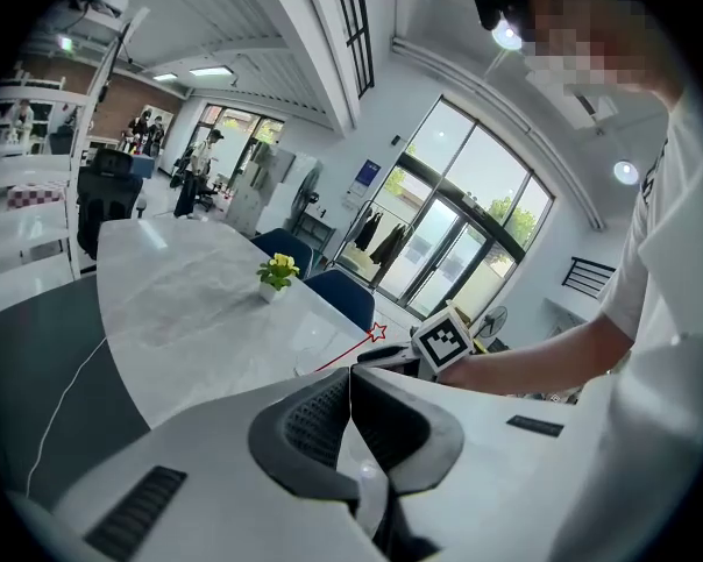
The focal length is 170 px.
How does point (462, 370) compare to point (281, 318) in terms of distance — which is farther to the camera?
point (281, 318)

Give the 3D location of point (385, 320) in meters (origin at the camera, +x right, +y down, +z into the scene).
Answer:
(0.642, 0.740, 3.209)

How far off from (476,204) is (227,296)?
4652 millimetres

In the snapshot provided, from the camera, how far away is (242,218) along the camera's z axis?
3.356 m

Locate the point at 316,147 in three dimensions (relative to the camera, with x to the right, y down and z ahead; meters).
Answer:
(-0.745, -2.847, 3.188)

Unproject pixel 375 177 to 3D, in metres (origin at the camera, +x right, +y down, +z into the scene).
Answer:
(0.480, -2.082, 3.235)

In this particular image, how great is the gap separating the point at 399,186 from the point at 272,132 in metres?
3.534

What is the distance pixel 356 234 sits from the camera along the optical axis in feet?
11.206

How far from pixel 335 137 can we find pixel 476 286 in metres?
4.711

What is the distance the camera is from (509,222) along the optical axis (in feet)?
10.963

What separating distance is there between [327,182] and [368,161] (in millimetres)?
932

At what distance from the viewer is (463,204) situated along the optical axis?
3.379m

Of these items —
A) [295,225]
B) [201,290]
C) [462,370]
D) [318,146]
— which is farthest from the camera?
[318,146]

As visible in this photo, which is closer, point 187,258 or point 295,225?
point 187,258

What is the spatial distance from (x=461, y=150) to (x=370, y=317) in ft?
14.799

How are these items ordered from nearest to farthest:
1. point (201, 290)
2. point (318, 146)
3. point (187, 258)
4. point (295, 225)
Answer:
point (201, 290) → point (187, 258) → point (295, 225) → point (318, 146)

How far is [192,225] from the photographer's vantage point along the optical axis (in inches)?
26.39

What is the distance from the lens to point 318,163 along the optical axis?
10.269 ft

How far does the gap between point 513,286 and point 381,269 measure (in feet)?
10.888

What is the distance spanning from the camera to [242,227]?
3407 mm

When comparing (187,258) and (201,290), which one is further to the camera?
(187,258)

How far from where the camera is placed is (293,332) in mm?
511

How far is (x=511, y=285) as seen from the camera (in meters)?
3.452
